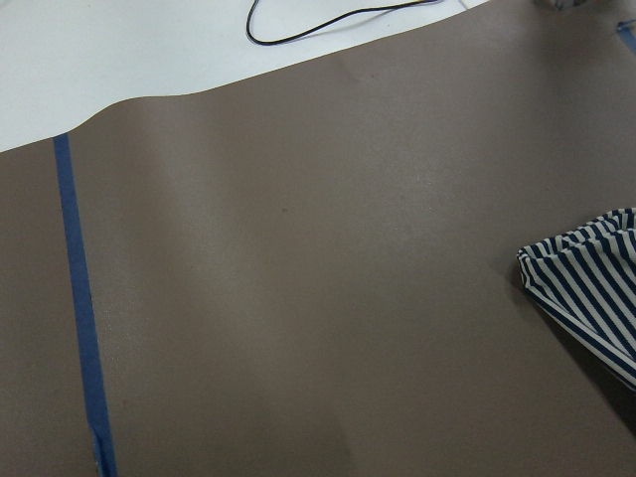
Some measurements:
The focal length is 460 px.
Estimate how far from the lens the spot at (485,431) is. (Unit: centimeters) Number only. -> 21.1
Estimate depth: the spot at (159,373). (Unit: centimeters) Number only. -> 23.2
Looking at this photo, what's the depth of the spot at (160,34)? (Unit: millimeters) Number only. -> 528
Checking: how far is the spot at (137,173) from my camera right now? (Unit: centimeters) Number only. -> 29.4
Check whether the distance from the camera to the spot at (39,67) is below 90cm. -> Yes
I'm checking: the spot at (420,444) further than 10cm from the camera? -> Yes
